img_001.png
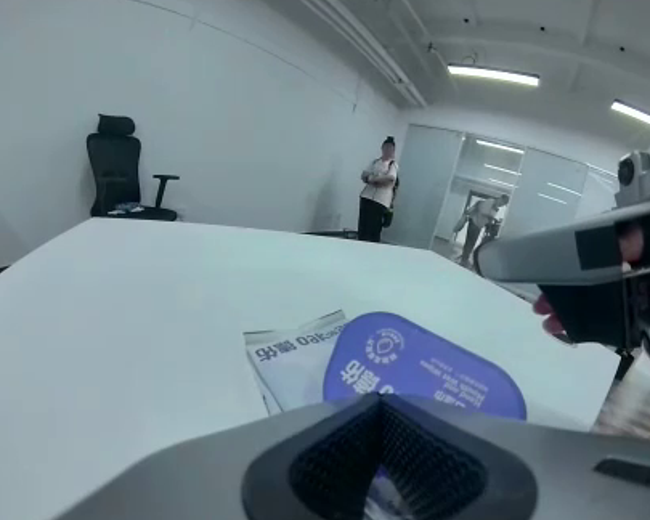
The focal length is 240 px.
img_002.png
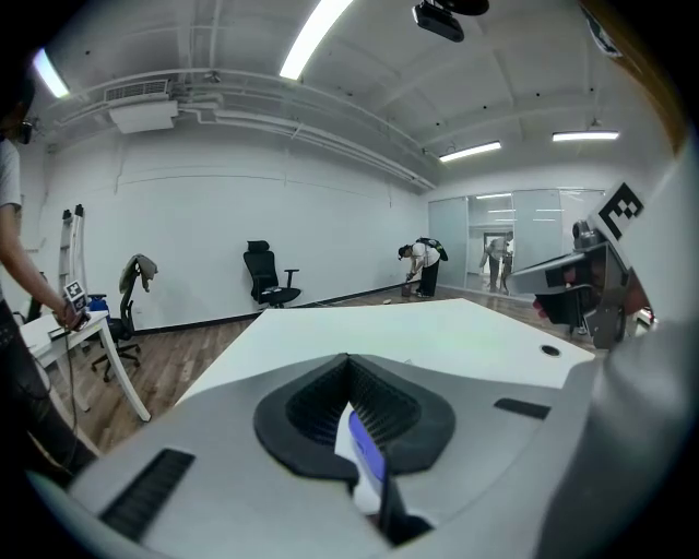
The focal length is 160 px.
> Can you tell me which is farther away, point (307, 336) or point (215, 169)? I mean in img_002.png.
point (215, 169)
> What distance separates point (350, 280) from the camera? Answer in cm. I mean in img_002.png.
319 cm
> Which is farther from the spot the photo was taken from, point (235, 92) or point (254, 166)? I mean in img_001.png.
point (254, 166)
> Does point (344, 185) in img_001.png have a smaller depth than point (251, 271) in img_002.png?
nope
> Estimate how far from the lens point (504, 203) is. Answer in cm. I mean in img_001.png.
328 cm
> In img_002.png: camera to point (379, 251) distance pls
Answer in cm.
354 cm
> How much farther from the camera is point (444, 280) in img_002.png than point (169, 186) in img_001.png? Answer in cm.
201 cm
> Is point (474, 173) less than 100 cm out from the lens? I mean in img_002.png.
nope
